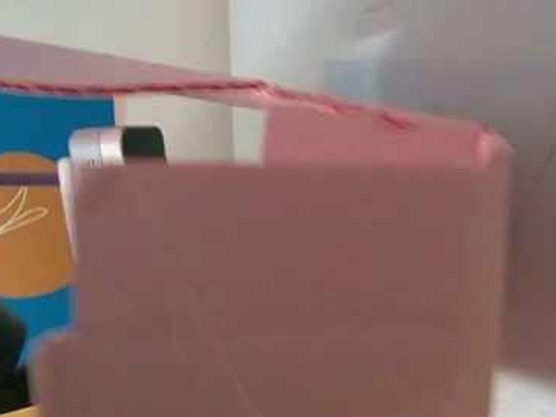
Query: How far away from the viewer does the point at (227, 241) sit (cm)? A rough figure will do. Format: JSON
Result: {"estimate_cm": 6}
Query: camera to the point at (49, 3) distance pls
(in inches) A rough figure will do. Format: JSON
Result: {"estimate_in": 27}
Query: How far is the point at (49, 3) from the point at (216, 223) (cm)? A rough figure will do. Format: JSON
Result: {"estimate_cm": 71}
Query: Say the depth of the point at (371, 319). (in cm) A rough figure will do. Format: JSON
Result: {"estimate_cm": 6}
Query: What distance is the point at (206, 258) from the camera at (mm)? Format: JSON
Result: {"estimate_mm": 62}
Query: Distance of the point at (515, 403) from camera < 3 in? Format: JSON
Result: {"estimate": false}
